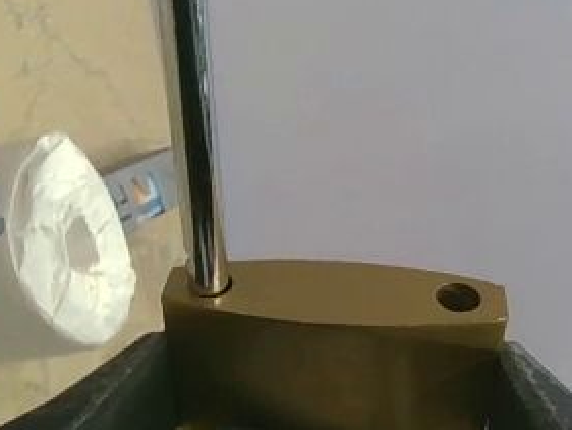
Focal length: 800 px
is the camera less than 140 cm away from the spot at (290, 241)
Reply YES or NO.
YES
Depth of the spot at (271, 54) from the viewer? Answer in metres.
0.823
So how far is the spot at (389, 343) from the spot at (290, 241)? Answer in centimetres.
69.2
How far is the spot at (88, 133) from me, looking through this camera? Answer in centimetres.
65.3
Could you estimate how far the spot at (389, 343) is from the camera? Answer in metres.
0.126
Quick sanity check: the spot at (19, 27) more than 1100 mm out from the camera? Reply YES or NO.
NO
